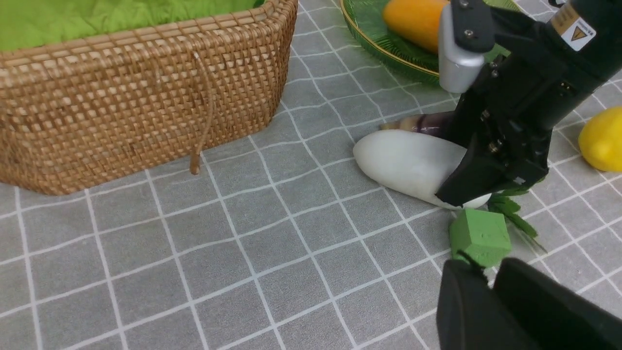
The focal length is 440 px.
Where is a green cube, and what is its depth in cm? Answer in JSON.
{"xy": [478, 236], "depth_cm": 34.7}
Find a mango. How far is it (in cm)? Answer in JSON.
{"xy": [413, 17], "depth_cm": 49.3}
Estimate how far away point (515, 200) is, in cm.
44.4
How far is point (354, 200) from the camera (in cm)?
40.4
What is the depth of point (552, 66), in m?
0.273
